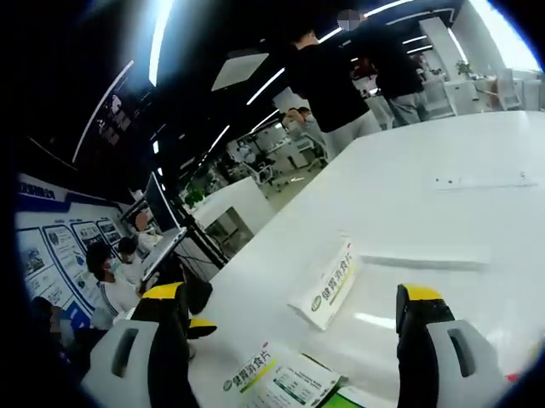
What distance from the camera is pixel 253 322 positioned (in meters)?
0.27

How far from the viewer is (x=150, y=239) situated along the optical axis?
5.430 feet

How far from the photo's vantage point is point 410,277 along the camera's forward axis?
189mm

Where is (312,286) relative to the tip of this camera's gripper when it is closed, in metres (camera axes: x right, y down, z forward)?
(0.017, 0.035, 0.063)

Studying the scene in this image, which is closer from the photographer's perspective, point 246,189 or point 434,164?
point 434,164

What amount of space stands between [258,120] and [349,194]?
4823 mm

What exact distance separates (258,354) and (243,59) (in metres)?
3.35

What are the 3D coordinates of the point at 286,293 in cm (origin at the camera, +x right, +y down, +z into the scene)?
(-0.3, 15.4, 29.3)

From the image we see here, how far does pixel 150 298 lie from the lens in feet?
0.22

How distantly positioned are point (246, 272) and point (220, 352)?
0.22 metres

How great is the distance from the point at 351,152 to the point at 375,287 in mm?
728

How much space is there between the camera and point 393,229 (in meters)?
0.28

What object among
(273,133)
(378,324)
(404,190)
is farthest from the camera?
(273,133)

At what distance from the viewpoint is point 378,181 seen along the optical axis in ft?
1.47

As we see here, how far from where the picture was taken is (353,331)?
17.4 cm

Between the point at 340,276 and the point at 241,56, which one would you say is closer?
the point at 340,276

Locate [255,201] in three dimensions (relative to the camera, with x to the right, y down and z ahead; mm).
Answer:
(-379, -66, 2041)

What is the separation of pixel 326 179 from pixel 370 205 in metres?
0.31

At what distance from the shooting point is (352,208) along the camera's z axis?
0.41 m

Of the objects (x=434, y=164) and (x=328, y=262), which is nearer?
(x=328, y=262)

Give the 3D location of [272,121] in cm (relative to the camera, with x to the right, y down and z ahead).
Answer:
(-44.1, -231.3, 452.7)

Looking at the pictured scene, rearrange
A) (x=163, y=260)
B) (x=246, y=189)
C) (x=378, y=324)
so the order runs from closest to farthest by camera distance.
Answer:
(x=378, y=324) < (x=163, y=260) < (x=246, y=189)

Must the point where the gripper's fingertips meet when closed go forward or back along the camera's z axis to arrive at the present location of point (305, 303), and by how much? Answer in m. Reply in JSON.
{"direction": "forward", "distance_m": 0.050}

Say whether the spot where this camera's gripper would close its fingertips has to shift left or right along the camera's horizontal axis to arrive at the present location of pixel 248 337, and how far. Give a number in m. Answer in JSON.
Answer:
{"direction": "left", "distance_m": 0.078}

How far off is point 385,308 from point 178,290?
0.22m

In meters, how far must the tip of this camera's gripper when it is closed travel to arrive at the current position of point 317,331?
0.14

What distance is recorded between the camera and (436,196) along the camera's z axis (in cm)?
27.0
